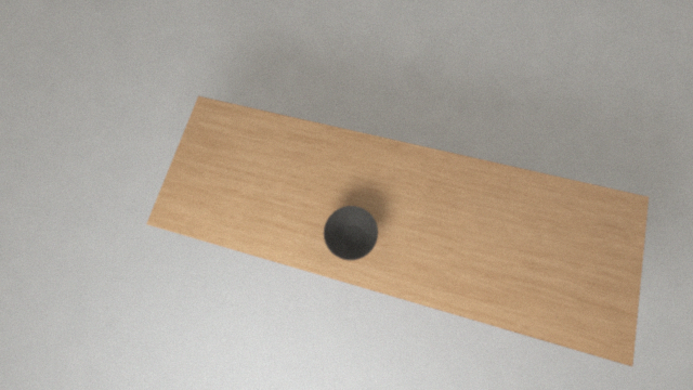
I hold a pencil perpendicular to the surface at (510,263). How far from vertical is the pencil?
0 degrees.

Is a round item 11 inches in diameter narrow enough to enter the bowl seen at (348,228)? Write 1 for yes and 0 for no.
0

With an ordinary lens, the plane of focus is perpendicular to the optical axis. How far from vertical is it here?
76 degrees.

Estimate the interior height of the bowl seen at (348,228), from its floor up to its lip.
4 inches.

